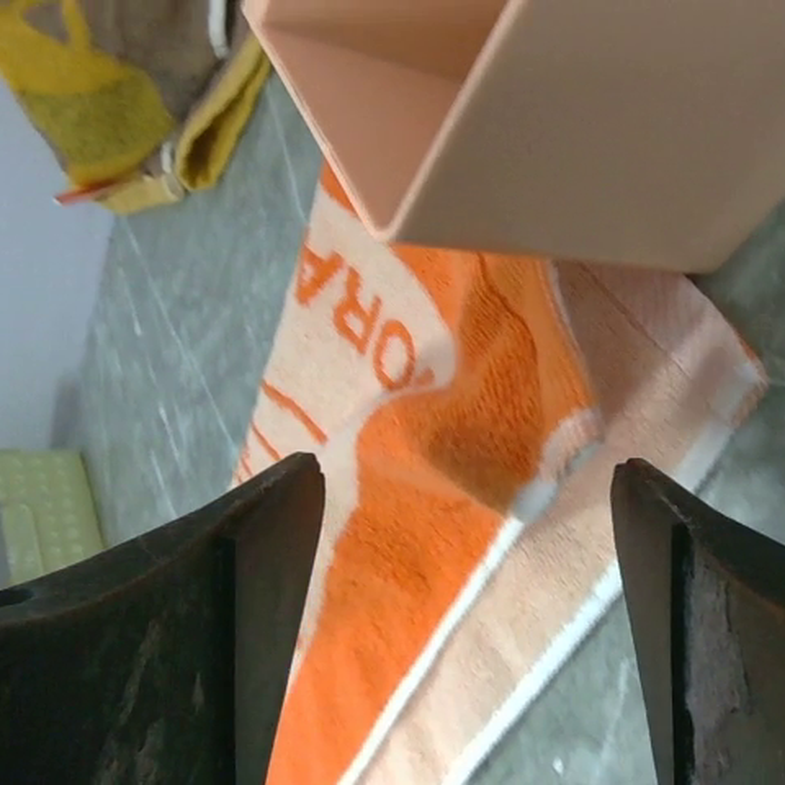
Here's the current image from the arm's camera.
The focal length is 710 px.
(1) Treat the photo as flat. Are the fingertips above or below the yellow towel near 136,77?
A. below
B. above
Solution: A. below
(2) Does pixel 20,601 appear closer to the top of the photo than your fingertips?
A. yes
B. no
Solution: B. no
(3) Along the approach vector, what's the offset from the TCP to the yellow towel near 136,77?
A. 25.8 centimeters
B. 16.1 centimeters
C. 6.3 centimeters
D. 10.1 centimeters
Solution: A. 25.8 centimeters
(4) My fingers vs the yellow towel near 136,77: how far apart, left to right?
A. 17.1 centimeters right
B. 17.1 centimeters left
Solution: B. 17.1 centimeters left
